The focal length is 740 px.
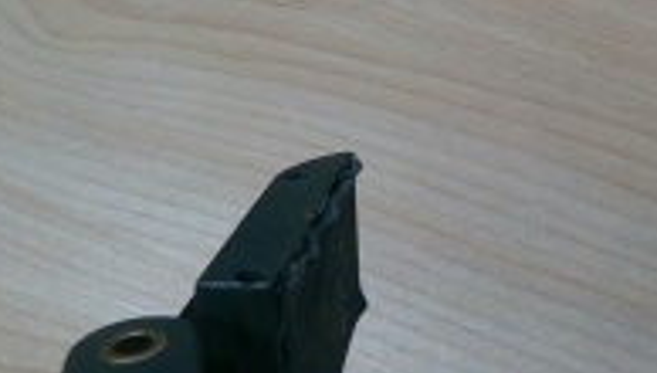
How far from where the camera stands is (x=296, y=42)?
225mm

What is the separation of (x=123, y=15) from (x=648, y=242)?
173mm

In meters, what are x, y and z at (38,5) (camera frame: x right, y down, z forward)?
(-0.090, -0.058, 0.255)

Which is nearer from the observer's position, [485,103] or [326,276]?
[326,276]

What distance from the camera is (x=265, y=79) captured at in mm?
219

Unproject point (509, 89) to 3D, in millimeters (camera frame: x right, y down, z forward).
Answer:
(51, -27, 200)

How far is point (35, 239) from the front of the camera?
0.665 ft

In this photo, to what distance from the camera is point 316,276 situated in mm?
84

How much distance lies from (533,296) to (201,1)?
0.143 metres

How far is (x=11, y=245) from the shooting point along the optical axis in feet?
0.667

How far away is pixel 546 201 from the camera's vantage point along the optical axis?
17.8 cm

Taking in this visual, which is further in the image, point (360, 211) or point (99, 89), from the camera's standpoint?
point (99, 89)

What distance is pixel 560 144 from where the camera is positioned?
0.613 ft

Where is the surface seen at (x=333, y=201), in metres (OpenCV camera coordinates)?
(0.001, 0.002, 0.095)

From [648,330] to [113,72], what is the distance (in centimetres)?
16.7

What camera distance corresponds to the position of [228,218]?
19.5cm

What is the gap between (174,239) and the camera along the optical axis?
0.194 m

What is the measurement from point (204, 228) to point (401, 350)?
60 millimetres

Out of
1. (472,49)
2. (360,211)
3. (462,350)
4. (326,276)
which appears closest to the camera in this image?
(326,276)

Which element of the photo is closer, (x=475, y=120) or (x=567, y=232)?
(x=567, y=232)

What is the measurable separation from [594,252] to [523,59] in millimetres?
65

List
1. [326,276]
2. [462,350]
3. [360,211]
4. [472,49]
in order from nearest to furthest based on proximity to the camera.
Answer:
1. [326,276]
2. [462,350]
3. [360,211]
4. [472,49]
